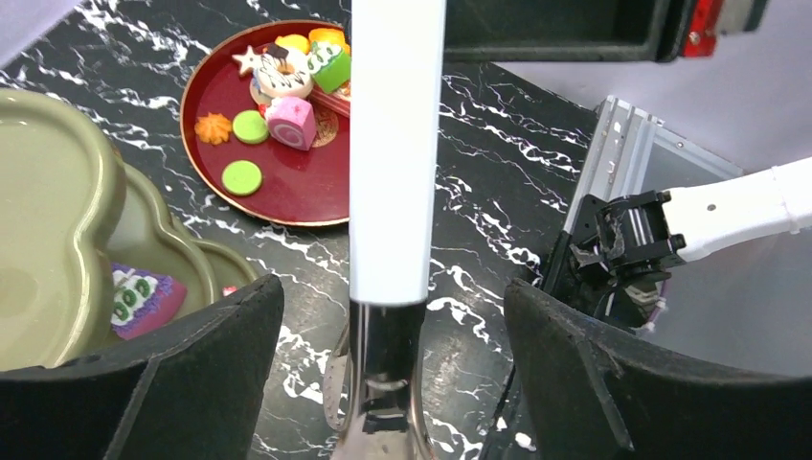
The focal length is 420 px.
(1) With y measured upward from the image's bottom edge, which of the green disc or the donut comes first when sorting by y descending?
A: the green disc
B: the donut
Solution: B
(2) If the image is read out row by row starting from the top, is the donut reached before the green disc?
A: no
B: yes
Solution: B
